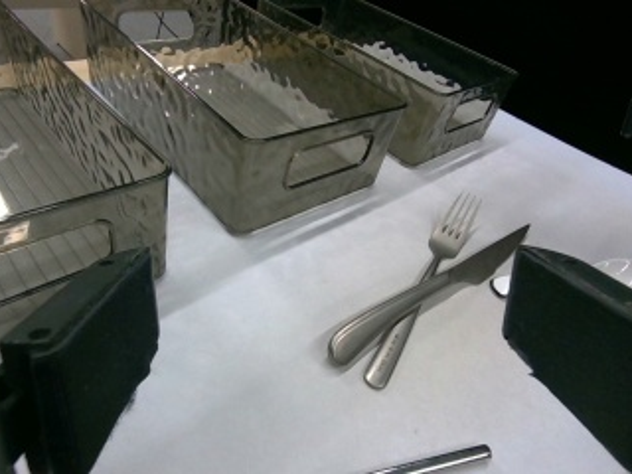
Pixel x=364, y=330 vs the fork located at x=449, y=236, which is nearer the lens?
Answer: pixel x=364, y=330
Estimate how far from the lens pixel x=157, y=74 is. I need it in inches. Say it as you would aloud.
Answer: eleven inches
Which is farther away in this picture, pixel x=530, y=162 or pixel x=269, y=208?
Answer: pixel x=530, y=162
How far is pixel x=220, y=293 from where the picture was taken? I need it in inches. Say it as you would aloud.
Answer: ten inches
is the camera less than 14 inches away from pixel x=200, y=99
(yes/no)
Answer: yes
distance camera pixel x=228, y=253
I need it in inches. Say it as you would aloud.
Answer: eleven inches
